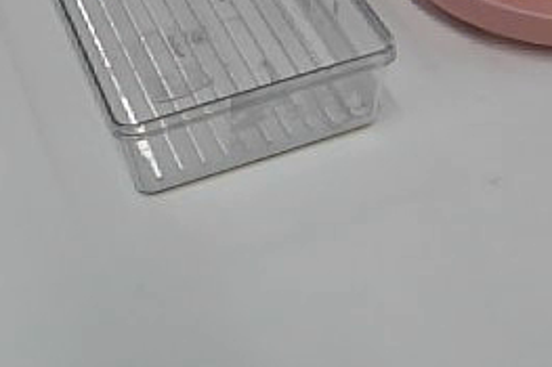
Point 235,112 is 0.04 metres above the table.
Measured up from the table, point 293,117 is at 0.02 metres.
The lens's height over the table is 0.36 metres.
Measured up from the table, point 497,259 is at 0.00 metres.
